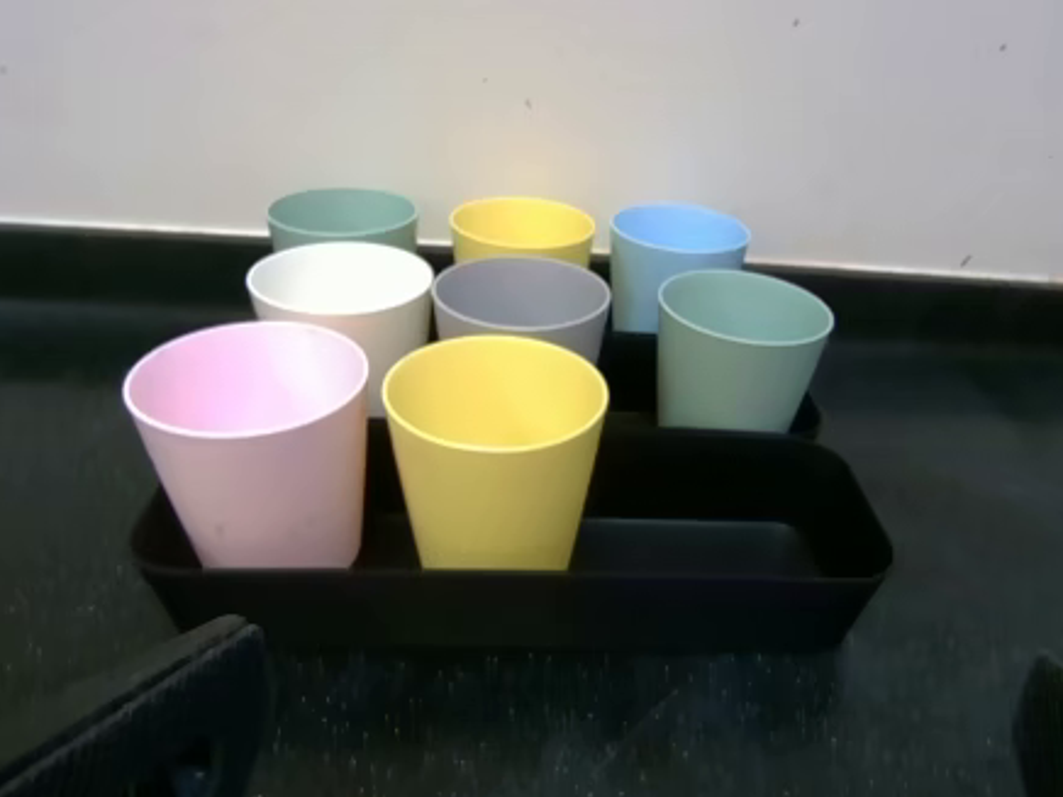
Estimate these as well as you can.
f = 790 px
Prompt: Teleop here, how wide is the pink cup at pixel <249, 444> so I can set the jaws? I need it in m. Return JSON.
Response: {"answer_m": 0.071}

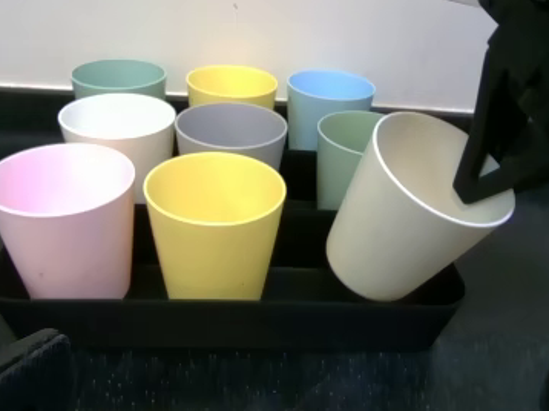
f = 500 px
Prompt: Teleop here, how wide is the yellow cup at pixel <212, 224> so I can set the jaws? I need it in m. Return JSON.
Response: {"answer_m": 0.070}

